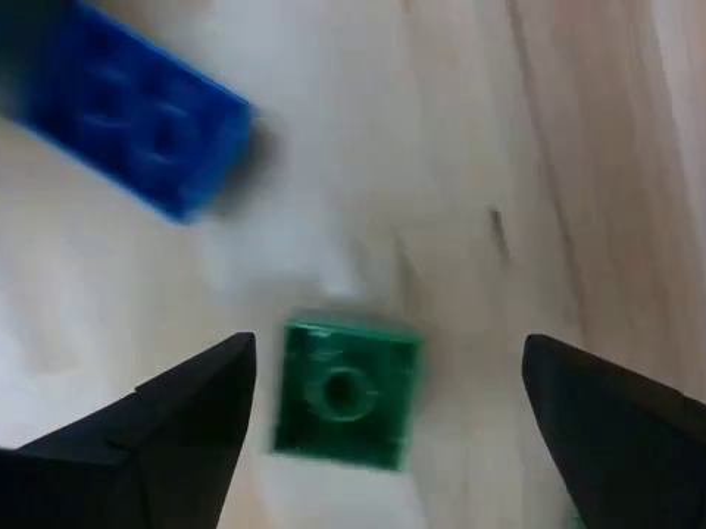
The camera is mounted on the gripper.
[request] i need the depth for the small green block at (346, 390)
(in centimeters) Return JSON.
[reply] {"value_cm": 12}
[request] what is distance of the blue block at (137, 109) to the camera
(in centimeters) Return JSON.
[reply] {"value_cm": 11}
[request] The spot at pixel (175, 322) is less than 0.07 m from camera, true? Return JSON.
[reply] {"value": false}
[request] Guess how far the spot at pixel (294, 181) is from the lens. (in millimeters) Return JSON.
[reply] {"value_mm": 135}
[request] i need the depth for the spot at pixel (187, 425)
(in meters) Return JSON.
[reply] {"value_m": 0.07}
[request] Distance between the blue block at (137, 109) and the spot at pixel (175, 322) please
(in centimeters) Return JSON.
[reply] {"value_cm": 6}
